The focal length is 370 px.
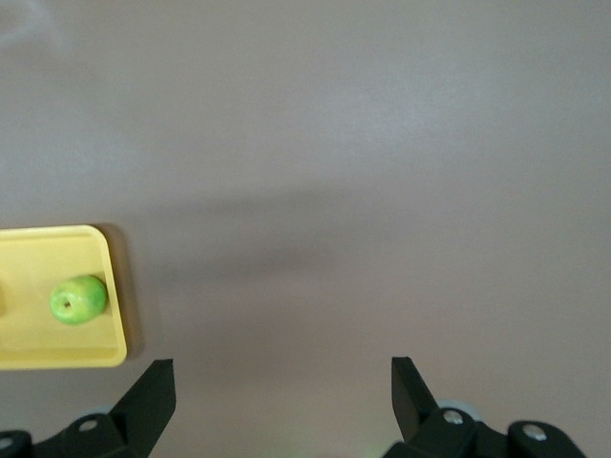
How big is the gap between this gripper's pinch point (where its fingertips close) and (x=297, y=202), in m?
0.46

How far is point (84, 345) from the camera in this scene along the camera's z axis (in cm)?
70.5

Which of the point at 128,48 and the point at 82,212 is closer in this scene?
the point at 128,48

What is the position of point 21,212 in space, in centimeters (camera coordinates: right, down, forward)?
(-51.2, -3.3, 65.4)

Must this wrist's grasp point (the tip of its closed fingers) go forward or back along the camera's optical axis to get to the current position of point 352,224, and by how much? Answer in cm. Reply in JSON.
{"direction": "forward", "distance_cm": 44.7}

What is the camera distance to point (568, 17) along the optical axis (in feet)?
1.70

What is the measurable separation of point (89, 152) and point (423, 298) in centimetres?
61.9

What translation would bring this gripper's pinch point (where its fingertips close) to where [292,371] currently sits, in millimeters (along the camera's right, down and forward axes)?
(-17, 201, 518)

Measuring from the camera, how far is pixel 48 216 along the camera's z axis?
2.138 feet

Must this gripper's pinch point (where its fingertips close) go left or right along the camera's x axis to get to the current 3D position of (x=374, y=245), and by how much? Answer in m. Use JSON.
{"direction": "right", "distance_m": 0.122}

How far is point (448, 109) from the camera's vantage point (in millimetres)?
559

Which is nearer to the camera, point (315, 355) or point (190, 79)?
point (190, 79)

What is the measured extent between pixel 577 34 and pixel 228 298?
0.67 meters

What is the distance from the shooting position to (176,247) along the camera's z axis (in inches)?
25.41

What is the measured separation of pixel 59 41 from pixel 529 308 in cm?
88.4

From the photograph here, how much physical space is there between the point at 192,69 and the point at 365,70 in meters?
0.27

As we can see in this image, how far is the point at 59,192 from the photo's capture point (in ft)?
2.10

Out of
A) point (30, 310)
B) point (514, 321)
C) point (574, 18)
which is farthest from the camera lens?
point (30, 310)

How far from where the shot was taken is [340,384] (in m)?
0.68

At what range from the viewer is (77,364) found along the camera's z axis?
0.69 m

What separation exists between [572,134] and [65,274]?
882mm

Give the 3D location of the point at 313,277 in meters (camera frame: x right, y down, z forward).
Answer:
(0.010, 0.080, 0.637)

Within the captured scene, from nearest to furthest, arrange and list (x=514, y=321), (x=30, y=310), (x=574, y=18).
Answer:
(x=574, y=18) → (x=514, y=321) → (x=30, y=310)

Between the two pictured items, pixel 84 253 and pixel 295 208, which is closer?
pixel 295 208

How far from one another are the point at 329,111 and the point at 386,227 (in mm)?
207

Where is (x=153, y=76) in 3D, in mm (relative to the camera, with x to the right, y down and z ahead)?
(-246, -245, 584)

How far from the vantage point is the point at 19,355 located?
714mm
